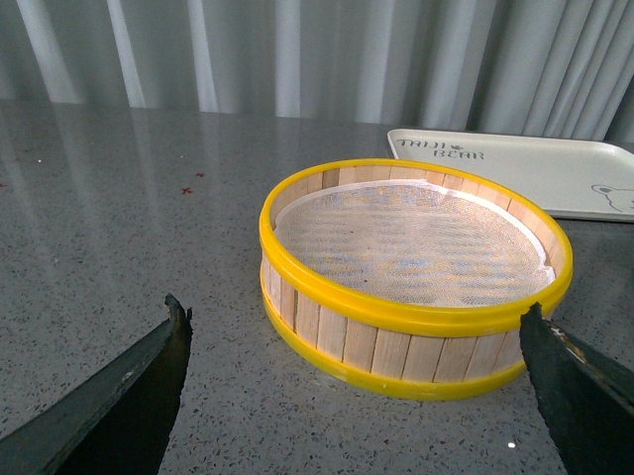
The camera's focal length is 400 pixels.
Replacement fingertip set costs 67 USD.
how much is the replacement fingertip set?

67 USD

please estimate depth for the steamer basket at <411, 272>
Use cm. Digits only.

29.3

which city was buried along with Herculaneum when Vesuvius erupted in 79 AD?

Pompeii

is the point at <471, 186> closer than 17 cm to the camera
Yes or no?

no

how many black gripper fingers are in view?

There are two black gripper fingers in view.

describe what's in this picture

A round wooden-slatted container with yellow rims sits on a dark speckled surface between two black gripper fingers, with a white tray behind it and a grey curtain at the back.

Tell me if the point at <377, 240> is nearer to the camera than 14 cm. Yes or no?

no

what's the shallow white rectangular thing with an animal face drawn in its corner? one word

Tray

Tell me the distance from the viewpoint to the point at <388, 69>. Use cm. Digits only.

67.9

